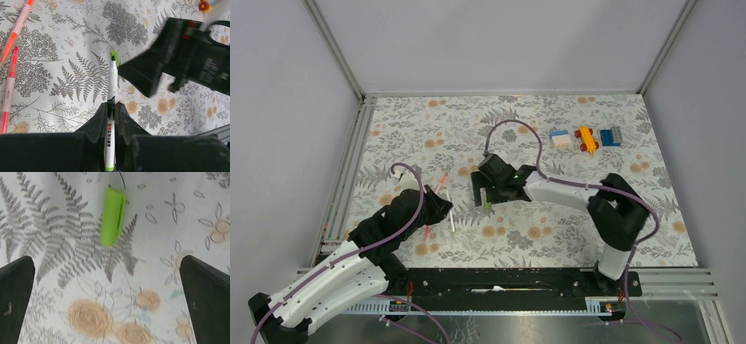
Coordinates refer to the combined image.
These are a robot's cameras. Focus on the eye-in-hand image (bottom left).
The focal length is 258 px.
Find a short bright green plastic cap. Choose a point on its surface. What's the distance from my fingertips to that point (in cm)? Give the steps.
Where the fingertips would meet: pixel (106, 261), depth ≈ 14.9 cm
Short bright green plastic cap: pixel (113, 216), depth ≈ 18.1 cm
Forward = object depth - fingertip depth = 18.1 - 14.9 = 3.2 cm
Right of the fingertips ≈ 0.5 cm
Down from the fingertips ≈ -2.8 cm
Straight-line distance = sqrt(forward^2 + right^2 + down^2) = sqrt(3.2^2 + 0.5^2 + (-2.8)^2) = 4.3 cm
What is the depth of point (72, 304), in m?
0.22
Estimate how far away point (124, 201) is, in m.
0.18
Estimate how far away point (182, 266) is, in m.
0.15
